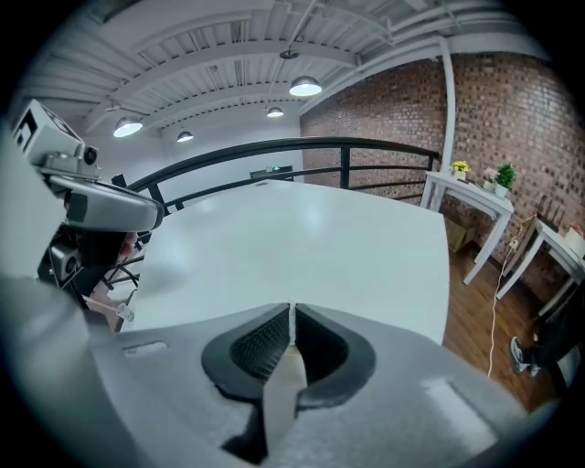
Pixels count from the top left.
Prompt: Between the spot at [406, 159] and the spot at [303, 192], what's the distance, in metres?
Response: About 2.480 metres.

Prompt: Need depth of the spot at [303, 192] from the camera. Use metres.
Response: About 0.472 metres.

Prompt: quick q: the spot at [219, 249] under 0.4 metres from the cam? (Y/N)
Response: Y.

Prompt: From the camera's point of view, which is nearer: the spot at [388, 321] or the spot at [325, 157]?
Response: The spot at [388, 321].

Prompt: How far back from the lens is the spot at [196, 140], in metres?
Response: About 3.800 metres.

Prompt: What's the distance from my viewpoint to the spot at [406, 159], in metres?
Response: About 1.730 metres.

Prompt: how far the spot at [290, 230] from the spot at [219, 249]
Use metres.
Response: About 0.141 metres.

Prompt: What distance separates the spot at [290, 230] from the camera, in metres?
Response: About 0.273 metres.

